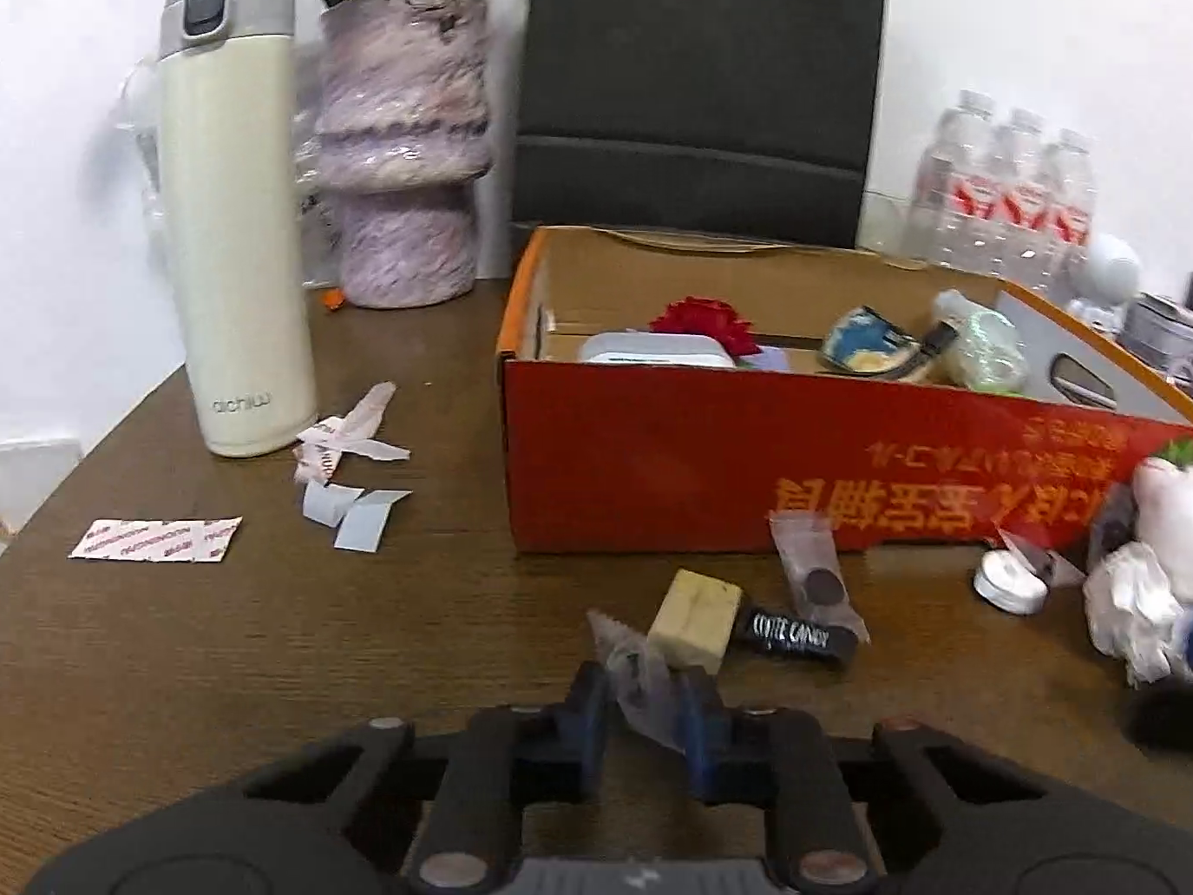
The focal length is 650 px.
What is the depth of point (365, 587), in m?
0.200
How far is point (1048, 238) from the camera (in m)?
0.497
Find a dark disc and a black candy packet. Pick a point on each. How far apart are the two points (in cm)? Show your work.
Dark disc: pixel (811, 577), depth ≈ 20.4 cm
Black candy packet: pixel (794, 635), depth ≈ 18.6 cm
Gap across the image ≈ 1.8 cm
Depth gap = 20.4 - 18.6 = 1.8 cm
Total distance = √(gap across the image² + depth gap²) = √(1.8² + 1.8²) = 2.5 cm
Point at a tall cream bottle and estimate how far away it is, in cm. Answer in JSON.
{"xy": [241, 226], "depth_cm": 20.6}
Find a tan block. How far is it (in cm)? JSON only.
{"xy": [694, 621], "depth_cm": 18.3}
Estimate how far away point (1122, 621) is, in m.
0.173
